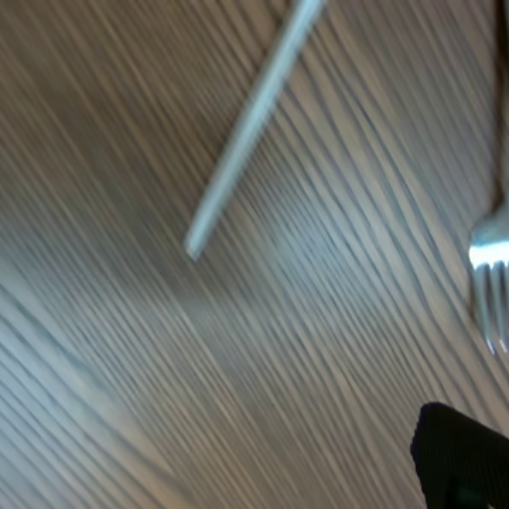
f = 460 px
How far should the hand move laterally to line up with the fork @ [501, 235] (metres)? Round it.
right: 0.13
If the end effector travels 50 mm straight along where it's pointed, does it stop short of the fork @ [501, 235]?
yes
